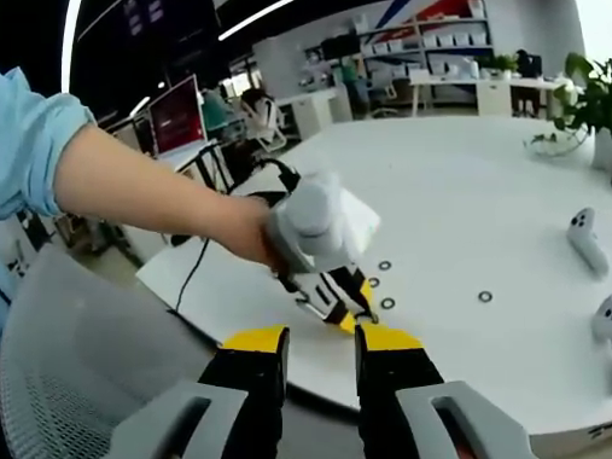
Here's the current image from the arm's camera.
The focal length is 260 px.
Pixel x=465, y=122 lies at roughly 34 in from the camera.
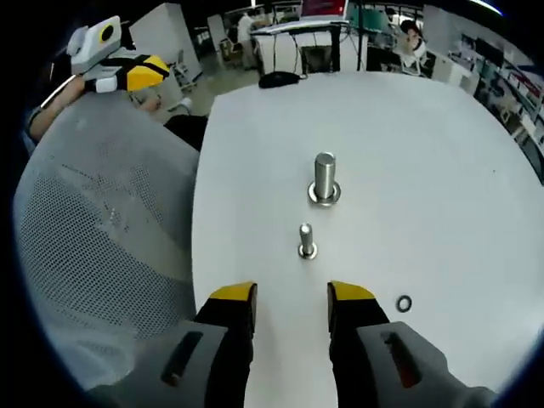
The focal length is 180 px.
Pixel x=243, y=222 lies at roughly 8 in from the camera.
